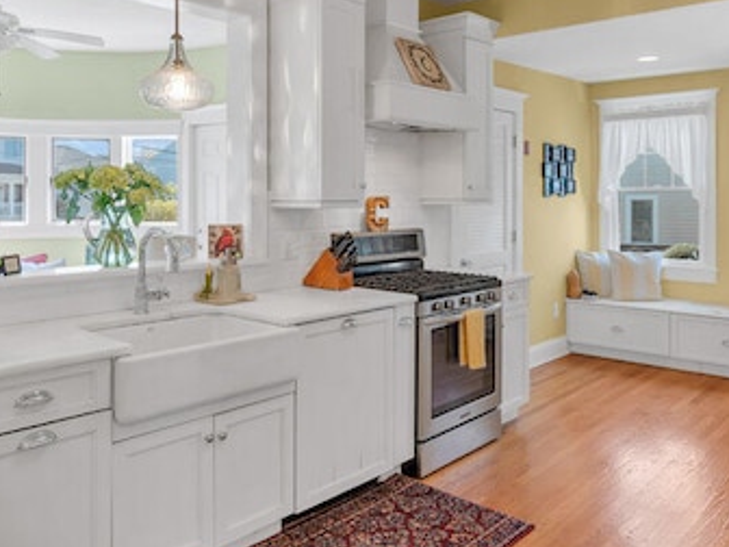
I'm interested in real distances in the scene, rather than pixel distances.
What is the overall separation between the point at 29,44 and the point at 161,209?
66.2 inches

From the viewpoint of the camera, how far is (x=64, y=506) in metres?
2.28

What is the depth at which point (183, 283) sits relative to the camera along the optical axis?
327cm

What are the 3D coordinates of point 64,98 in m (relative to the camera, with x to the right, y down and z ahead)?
(-2.76, -1.62, 6.44)

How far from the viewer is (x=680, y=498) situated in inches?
130

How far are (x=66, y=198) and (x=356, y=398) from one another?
1513 millimetres

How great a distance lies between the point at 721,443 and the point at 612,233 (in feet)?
9.01

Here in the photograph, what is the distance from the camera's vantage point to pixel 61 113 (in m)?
6.46

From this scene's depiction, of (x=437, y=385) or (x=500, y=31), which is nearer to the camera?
(x=437, y=385)

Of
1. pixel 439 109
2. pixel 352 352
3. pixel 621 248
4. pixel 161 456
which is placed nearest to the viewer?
pixel 161 456

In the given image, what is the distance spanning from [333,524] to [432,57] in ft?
8.52

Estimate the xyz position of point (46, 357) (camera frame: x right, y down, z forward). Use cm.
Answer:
(-95, 24, 219)

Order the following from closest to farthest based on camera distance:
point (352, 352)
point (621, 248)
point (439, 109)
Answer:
point (352, 352), point (439, 109), point (621, 248)

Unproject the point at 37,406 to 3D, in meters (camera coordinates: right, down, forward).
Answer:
(-0.97, 0.39, 2.18)

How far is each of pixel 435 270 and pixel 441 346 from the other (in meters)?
1.04

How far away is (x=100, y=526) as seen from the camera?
237cm

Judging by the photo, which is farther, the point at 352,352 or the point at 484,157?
the point at 484,157

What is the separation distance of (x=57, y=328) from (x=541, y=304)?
160 inches

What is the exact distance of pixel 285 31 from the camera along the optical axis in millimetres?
3466

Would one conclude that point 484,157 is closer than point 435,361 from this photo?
No

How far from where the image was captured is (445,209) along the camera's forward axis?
469 cm

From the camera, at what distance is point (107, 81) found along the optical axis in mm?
6447

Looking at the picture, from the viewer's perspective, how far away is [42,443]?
7.18 feet
